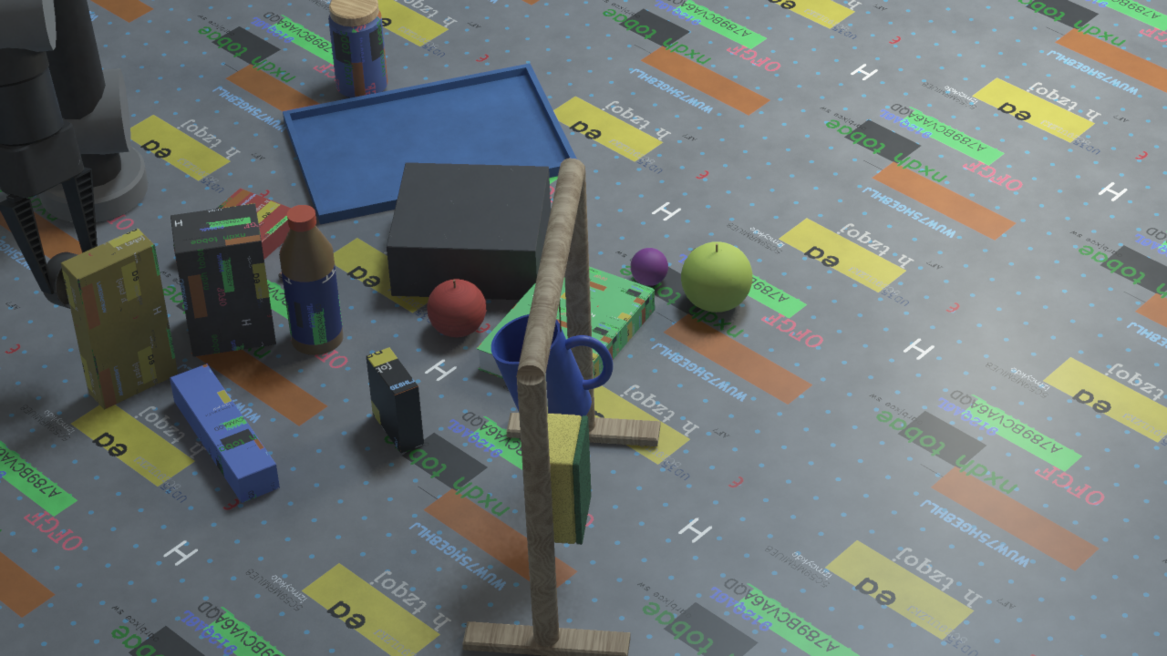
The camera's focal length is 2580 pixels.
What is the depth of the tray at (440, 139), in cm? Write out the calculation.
Physical span ≈ 31.9 cm
Endpoints: (300, 168), (555, 117)
Span in pixels = sqrt((555 - 300)^2 + (168 - 117)^2) = 260 px
Depth = focal length * physical span / span in pixels = 2580 * 31.9 / 260 = 316.5 cm
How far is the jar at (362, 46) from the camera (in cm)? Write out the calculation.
Physical span ≈ 6.3 cm
Endpoints: (332, 50), (384, 44)
Span in pixels = sqrt((384 - 332)^2 + (50 - 44)^2) = 52 px
Depth = focal length * physical span / span in pixels = 2580 * 6.3 / 52 = 312.6 cm
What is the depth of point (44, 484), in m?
2.690
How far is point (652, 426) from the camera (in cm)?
271.0
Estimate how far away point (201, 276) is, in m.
2.765
